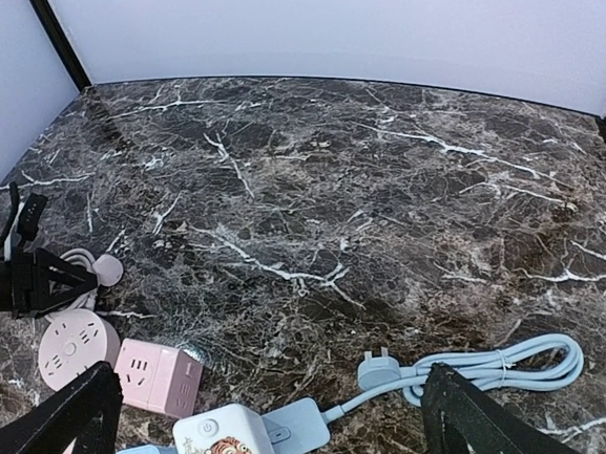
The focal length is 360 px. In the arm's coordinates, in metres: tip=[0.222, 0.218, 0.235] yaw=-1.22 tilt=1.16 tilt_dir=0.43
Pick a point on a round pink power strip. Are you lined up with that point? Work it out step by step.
Round pink power strip: pixel (79, 339)
Spot straight below the gripper: (319, 434)
Error right in the image ≈ -0.250 m
Error up in the image ≈ 0.086 m
Image right, in the arm's axes = (cos(yaw), sin(yaw)) = (cos(-1.22), sin(-1.22)) = (0.344, -0.939)
Image up, in the arm's axes = (-sin(yaw), cos(yaw)) = (0.939, 0.344)
Move = error right × image right + error up × image up = -0.250 × (0.344, -0.939) + 0.086 × (0.939, 0.344) = (-0.005, 0.264) m
New position = tip + move = (0.222, 0.218) + (-0.005, 0.264) = (0.217, 0.482) m
Distance to move = √((-0.005)² + 0.264²) = 0.264 m
Lined up (within 0.02 m)? 0.264 ≥ 0.02, so no
